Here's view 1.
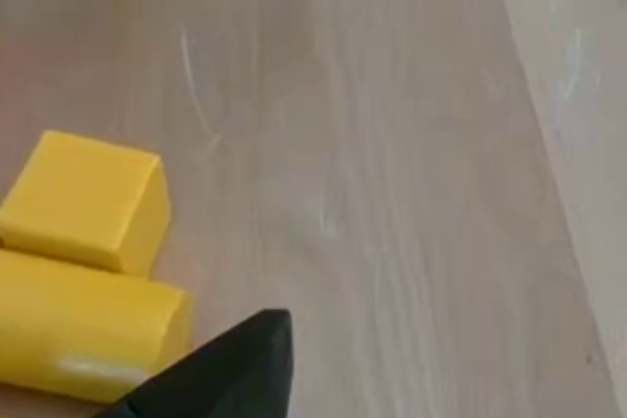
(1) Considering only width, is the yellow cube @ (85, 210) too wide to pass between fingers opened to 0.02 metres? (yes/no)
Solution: Yes.
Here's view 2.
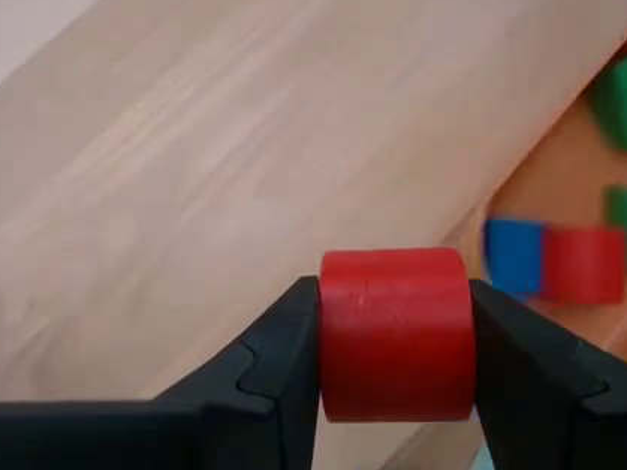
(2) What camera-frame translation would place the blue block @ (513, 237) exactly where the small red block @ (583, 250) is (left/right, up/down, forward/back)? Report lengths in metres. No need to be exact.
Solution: 0.03 metres to the right, 0.01 metres down and 0.00 metres back.
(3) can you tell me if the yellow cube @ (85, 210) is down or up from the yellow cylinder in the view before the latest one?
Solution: Up.
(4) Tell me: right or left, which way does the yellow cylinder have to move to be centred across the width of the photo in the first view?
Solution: Right.
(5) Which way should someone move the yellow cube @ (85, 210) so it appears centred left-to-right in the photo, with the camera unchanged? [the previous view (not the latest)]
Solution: Right.
